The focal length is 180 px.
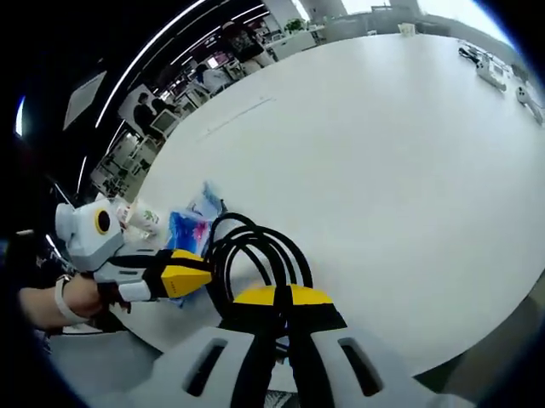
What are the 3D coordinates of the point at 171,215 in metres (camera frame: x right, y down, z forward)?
(-0.157, 0.012, 0.227)

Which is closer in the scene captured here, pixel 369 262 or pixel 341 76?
pixel 369 262

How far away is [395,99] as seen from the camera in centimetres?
22.0

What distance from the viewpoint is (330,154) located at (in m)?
0.223

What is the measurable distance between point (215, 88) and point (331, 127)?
2847 mm

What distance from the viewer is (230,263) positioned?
16.7cm

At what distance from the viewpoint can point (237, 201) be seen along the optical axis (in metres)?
0.260

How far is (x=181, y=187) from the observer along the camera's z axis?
391mm

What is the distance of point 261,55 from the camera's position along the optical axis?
1.920 meters

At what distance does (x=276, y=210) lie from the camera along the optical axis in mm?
216

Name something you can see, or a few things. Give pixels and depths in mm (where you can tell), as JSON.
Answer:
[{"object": "packet", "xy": [192, 228], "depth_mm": 244}, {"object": "cable", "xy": [253, 257]}, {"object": "printed paper cup", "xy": [140, 217], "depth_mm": 300}]

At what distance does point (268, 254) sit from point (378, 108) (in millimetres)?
275

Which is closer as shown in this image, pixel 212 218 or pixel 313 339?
pixel 313 339

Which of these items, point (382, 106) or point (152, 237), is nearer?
point (382, 106)

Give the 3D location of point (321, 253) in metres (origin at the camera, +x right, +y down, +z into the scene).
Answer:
(0.039, 0.044, 0.164)

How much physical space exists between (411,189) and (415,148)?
0.065 m

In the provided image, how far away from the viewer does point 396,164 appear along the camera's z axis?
6.70 inches

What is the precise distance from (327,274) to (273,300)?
8.2 cm
